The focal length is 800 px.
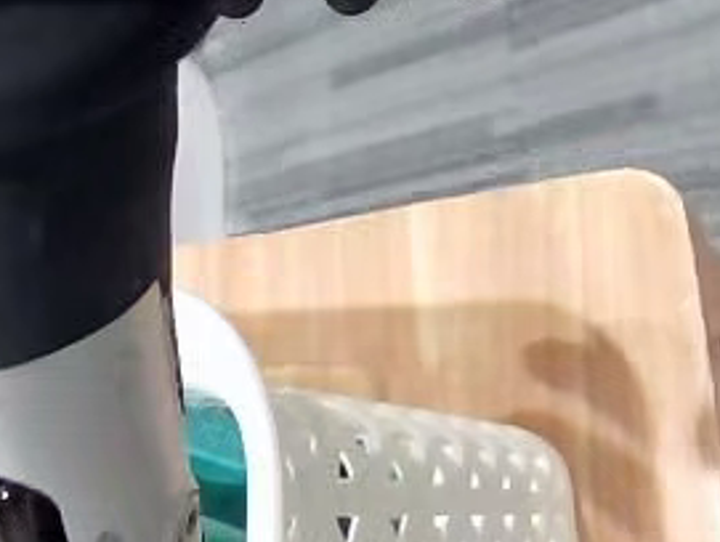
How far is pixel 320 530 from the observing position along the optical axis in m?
0.170

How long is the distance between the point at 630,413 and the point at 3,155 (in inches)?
11.13

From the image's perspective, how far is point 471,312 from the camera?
1.119 ft

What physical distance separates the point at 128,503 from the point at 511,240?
0.275m

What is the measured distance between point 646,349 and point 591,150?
62.1 centimetres

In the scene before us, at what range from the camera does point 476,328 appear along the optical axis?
1.110ft

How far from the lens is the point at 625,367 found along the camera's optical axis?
30.5cm

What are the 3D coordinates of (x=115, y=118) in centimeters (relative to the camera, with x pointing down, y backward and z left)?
(-1.1, -5.8, 1.8)

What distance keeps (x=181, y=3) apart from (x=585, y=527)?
0.286 metres

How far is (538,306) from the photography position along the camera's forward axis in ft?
1.068

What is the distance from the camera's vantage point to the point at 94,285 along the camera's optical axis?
6.2cm

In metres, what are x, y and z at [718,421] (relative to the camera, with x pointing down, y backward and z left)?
(0.049, -0.292, -0.119)

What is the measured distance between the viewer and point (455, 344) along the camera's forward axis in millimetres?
343

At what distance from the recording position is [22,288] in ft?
0.195

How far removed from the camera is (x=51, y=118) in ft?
0.175

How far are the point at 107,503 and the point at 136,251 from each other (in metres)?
0.025

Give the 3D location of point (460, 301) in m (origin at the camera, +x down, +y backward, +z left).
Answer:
(0.012, -0.344, -0.041)
